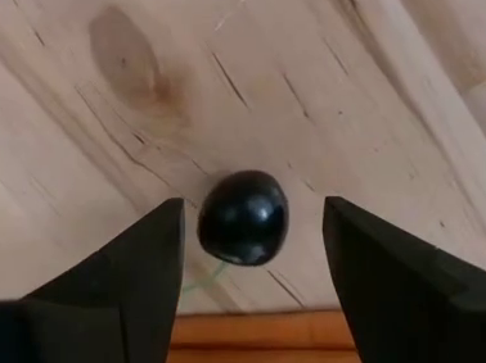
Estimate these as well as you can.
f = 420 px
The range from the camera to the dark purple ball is 11 centimeters.
